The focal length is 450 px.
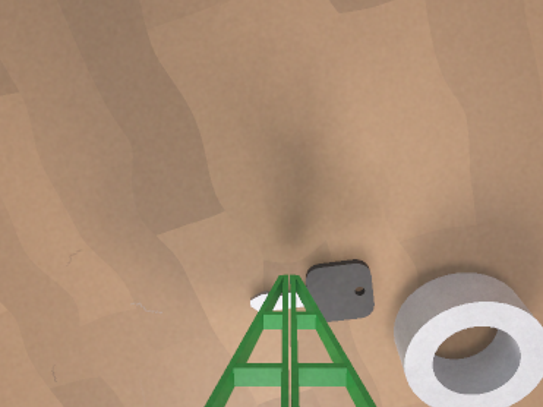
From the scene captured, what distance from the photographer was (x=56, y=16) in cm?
14.4

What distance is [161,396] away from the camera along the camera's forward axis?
0.676 ft

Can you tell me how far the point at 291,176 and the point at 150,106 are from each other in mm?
56

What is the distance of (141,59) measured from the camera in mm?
148

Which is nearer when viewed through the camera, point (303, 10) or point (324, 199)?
point (303, 10)

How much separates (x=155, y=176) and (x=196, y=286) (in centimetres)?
4.9

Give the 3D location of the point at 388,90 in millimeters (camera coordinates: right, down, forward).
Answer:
(40, -38, 148)

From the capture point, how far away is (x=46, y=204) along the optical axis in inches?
6.73

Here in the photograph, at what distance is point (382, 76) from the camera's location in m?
0.147

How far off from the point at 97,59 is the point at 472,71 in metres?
0.125

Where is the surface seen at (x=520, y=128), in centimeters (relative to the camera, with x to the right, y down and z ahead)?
(8.6, -2.6, 15.1)

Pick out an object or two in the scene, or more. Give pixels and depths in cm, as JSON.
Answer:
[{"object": "key", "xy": [334, 290], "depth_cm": 17.6}]

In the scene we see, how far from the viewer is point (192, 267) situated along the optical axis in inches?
7.04

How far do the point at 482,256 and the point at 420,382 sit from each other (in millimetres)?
53

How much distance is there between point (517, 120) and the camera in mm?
150

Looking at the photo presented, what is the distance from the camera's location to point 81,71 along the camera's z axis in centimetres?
15.0
